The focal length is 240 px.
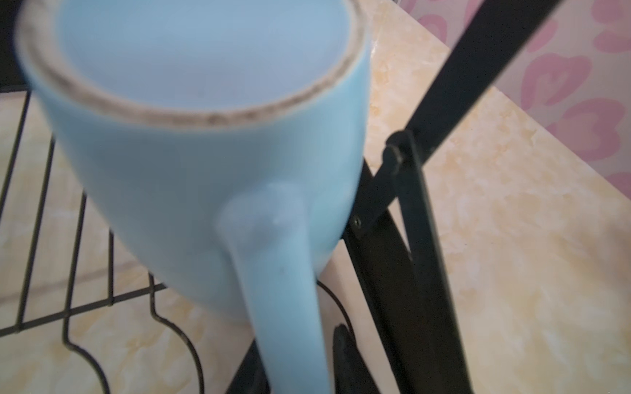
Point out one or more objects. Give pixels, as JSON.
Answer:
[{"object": "light blue mug", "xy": [199, 151]}]

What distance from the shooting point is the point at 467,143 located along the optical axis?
23.6 centimetres

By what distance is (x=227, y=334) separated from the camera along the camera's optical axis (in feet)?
0.41

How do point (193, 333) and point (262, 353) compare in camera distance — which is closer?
point (262, 353)

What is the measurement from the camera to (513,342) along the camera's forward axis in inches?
6.25

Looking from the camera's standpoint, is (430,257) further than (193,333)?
No

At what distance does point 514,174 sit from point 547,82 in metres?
0.16

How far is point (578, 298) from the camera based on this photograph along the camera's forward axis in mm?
181

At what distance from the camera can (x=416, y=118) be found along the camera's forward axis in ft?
0.22

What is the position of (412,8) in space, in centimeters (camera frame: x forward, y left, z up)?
(39.1, -14.7, 27.1)

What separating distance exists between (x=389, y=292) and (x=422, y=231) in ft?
0.16

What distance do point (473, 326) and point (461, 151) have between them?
13.8 cm

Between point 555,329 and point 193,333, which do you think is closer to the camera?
point 193,333

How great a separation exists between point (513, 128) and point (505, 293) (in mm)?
166

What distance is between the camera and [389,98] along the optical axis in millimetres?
247

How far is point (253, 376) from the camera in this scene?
6.6 cm

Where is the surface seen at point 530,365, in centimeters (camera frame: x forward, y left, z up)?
(15.4, -12.9, -9.5)

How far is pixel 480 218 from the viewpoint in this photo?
0.20m
